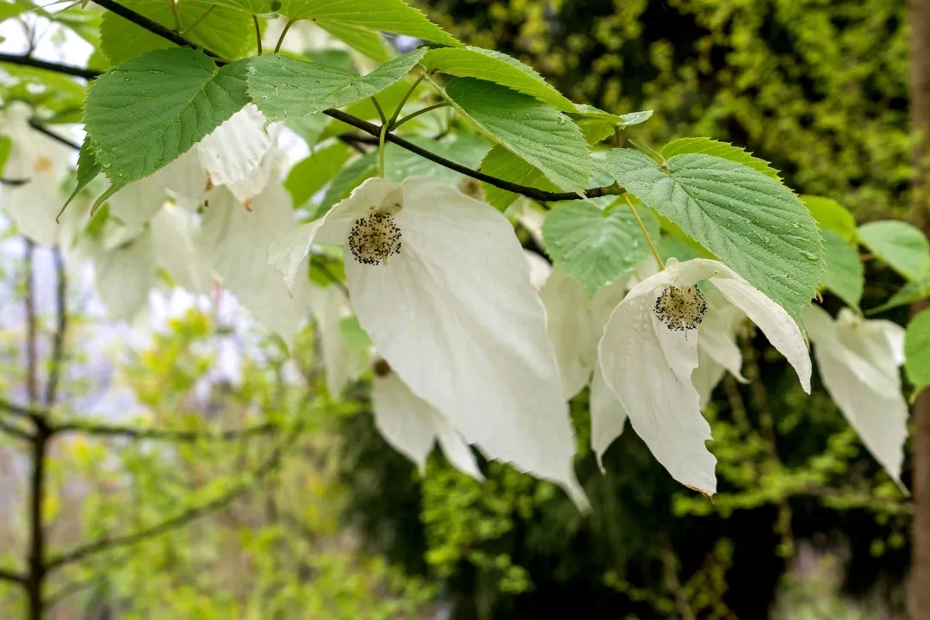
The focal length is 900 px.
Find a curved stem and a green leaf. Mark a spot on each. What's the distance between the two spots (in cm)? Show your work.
Curved stem: at (644, 232), depth ≈ 38.4 cm
Green leaf: at (732, 220), depth ≈ 34.4 cm
Offset in the image plane ≈ 2.5 cm
Depth offset = 38.4 − 34.4 = 4.0 cm
Distance = √(offset in the image plane² + depth offset²) = √(2.5² + 4.0²) = 4.7 cm
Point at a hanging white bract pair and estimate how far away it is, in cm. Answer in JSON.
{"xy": [449, 325], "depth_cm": 34.9}
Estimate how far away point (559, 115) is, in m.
0.35
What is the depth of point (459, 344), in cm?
34.1
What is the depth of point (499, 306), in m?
0.35
